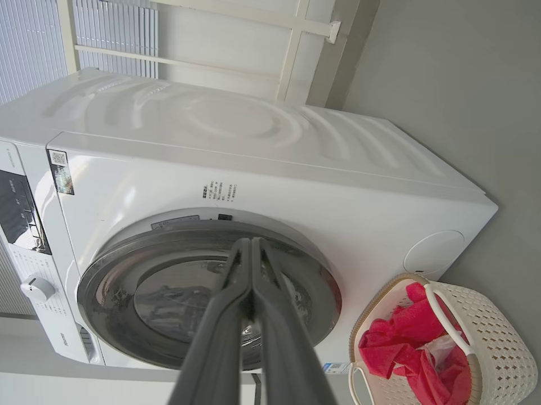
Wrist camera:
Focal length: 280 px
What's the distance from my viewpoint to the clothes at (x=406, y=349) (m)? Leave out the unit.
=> 0.458
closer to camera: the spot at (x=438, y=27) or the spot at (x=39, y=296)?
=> spot at (x=39, y=296)
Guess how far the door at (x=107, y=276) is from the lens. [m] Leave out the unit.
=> 0.405
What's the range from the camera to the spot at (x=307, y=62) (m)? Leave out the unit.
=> 1.229
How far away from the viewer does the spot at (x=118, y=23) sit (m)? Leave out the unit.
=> 1.034
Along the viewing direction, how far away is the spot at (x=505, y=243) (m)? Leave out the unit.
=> 0.480
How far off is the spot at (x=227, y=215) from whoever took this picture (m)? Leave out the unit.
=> 0.426
